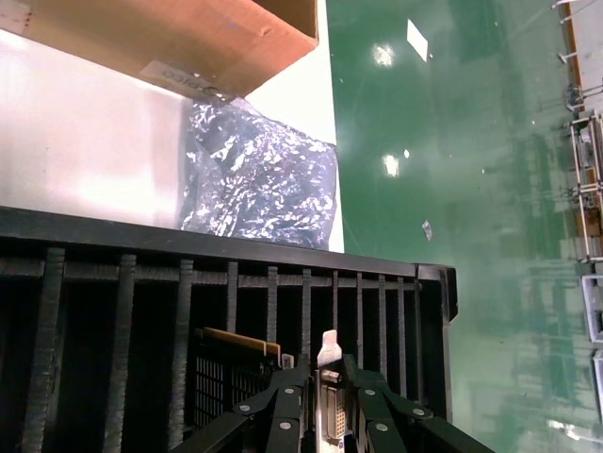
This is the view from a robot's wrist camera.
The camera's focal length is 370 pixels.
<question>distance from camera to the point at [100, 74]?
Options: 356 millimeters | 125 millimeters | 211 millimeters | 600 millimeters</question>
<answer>356 millimeters</answer>
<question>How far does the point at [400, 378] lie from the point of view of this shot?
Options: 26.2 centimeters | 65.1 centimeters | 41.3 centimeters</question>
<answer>41.3 centimeters</answer>
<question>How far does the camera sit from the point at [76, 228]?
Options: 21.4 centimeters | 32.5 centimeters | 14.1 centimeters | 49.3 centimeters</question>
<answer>21.4 centimeters</answer>
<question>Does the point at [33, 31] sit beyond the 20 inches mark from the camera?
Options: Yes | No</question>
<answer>No</answer>
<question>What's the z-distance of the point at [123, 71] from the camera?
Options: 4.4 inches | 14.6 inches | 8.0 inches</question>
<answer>14.6 inches</answer>
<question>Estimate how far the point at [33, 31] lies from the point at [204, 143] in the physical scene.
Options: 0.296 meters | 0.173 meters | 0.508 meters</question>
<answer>0.173 meters</answer>
